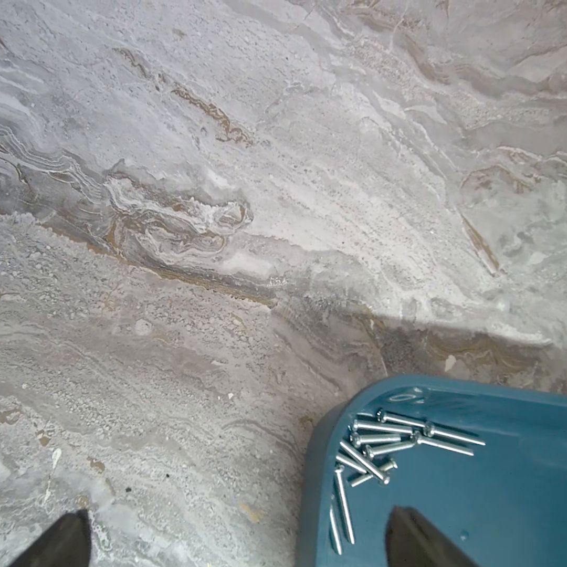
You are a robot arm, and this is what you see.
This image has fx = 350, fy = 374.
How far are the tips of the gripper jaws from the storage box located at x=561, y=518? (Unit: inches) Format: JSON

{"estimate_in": 10.4}

